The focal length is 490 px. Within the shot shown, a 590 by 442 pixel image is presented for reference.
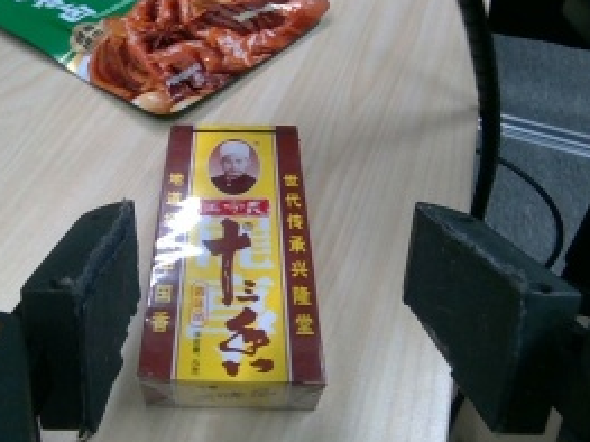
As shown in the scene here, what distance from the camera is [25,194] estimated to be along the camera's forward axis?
21.3 cm

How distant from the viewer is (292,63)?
0.297 metres

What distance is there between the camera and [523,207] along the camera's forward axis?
115.7 centimetres

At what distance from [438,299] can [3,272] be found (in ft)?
0.565

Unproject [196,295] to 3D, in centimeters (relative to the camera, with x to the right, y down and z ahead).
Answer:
(-3.4, 2.5, 16.5)

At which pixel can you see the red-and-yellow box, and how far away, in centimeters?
[236,265], 17.4 centimeters

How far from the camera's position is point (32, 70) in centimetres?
27.0

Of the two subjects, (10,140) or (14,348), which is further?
(10,140)

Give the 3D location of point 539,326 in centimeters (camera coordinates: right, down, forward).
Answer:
(3.5, 1.5, 7.5)

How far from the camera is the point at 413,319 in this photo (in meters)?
0.198

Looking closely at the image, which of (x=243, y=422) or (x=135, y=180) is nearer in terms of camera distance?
(x=243, y=422)

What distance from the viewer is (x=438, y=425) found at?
17.4 centimetres

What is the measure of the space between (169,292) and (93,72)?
0.168 metres

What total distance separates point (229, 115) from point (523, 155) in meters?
1.156

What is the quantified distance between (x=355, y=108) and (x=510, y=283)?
0.695ft

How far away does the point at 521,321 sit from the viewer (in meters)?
0.075

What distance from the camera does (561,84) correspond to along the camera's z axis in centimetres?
146.0

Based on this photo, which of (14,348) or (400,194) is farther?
(400,194)
